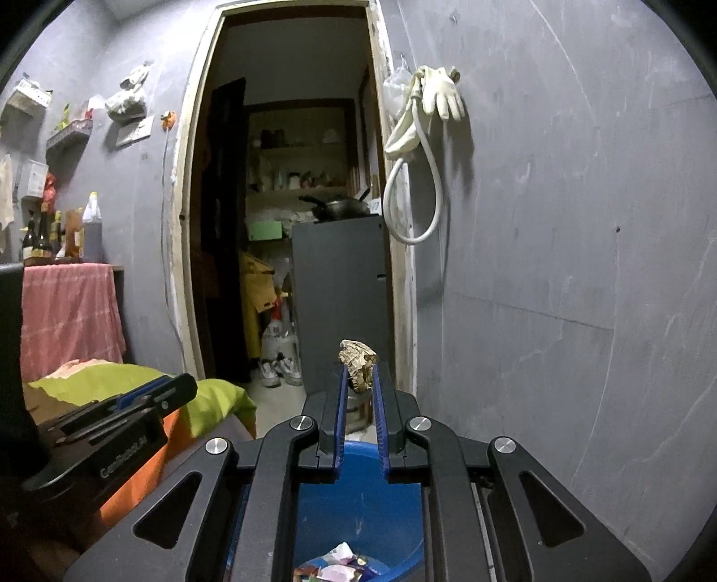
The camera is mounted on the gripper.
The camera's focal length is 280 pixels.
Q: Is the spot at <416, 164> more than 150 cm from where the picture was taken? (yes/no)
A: no
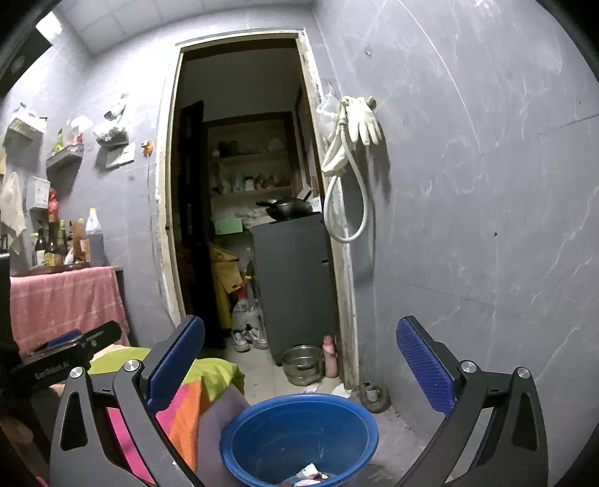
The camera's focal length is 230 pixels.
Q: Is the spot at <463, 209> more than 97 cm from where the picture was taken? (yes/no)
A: no
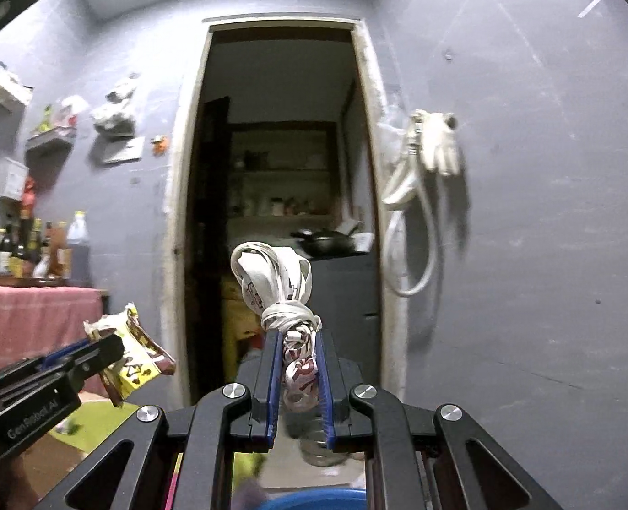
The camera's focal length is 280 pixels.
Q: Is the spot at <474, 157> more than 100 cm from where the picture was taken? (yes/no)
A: no
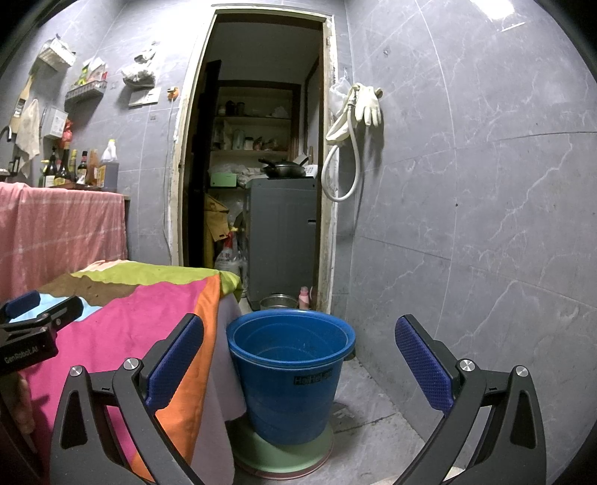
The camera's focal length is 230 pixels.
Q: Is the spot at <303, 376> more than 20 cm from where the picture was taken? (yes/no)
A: yes
